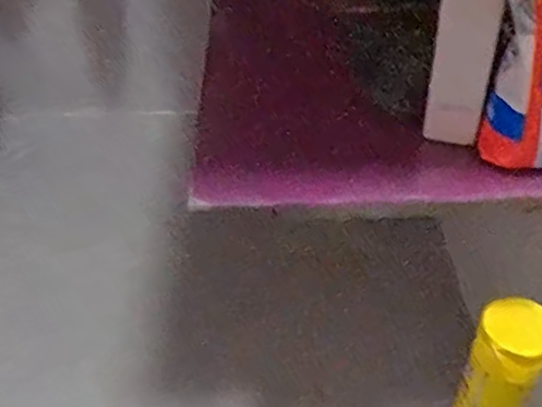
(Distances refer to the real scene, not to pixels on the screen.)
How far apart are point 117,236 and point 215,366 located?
0.757 feet

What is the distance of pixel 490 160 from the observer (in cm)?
46.9

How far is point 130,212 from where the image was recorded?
2.901 feet

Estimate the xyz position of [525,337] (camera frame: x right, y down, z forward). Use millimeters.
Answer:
(220, 116, 531)

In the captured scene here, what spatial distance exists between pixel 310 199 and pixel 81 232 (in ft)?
1.276

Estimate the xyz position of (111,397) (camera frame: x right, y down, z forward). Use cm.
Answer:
(-19.9, 24.4, 79.8)

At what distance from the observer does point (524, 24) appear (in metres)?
0.385

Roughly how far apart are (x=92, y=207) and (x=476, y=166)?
22.69 inches

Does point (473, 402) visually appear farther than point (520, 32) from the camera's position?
Yes

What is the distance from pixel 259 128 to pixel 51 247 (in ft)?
1.481

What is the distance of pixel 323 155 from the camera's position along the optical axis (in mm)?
569

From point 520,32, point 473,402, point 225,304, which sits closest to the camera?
point 520,32

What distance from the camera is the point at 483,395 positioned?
0.569 m

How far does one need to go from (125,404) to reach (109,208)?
26.4cm

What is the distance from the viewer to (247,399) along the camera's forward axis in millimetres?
787

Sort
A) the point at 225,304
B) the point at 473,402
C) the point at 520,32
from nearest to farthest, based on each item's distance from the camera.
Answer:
the point at 520,32 < the point at 473,402 < the point at 225,304

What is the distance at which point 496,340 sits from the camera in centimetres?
53.5

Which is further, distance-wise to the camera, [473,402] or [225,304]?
[225,304]

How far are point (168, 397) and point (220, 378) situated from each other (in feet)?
0.223

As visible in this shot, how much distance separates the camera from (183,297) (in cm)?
82.0

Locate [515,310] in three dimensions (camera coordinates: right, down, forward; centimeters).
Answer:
(21.4, 9.4, 53.9)

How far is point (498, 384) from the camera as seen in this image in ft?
1.817
